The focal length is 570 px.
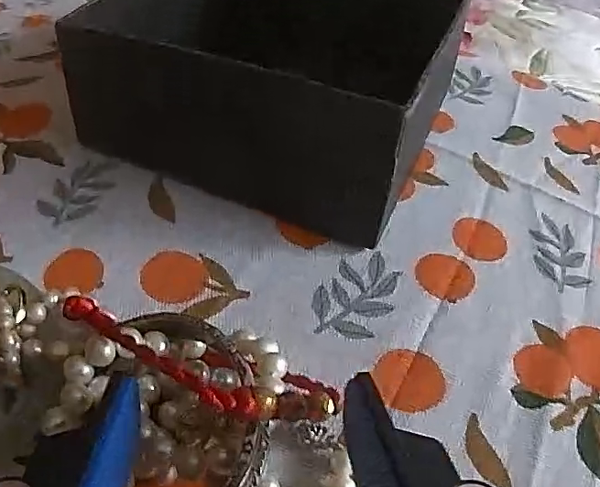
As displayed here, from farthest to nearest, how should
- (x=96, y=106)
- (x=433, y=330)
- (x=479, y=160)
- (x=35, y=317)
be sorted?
(x=479, y=160) > (x=96, y=106) > (x=433, y=330) > (x=35, y=317)

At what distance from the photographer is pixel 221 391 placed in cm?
11.7

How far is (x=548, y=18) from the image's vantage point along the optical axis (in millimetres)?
1024

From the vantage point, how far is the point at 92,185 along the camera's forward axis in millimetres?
202

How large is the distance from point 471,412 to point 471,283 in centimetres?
4.8

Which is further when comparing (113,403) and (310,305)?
(310,305)

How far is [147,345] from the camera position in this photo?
12.9 cm

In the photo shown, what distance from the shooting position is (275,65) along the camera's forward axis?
27.7 cm

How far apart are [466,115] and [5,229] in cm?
20.5

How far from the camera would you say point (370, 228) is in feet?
0.593

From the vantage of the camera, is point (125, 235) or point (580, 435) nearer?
point (580, 435)

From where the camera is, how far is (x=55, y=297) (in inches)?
6.38

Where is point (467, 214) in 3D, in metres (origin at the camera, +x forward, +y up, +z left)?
(0.207, 0.011, -0.063)

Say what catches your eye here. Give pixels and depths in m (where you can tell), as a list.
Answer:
- orange-print cloth [566, 456]: 0.142 m
- red cord bracelet [190, 355]
- black box [264, 90]: 0.160 m

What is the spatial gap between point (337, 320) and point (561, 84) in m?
0.859

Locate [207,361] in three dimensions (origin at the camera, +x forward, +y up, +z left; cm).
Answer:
(12.7, -2.7, 2.1)

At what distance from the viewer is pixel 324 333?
16.6cm

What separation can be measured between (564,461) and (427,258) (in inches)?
3.22
